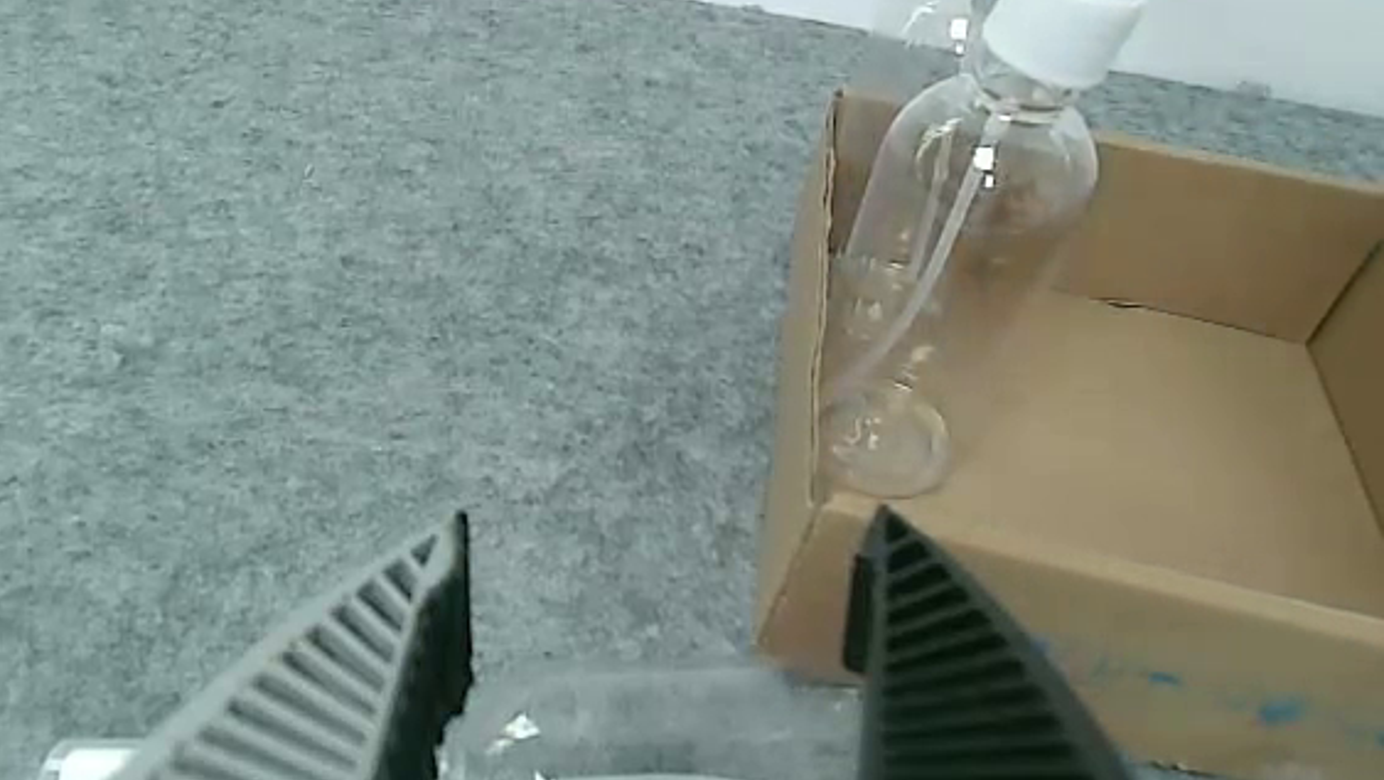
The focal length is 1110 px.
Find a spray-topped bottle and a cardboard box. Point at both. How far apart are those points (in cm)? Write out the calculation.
Spray-topped bottle: at (982, 178), depth ≈ 22.0 cm
Cardboard box: at (1173, 505), depth ≈ 27.8 cm
Gap in the image plane ≈ 9.9 cm
Depth gap = 27.8 − 22.0 = 5.8 cm
Total distance = √(gap in the image plane² + depth gap²) = √(9.9² + 5.8²) = 11.5 cm
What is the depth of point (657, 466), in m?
0.271
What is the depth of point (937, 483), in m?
0.274
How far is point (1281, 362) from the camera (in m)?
0.323
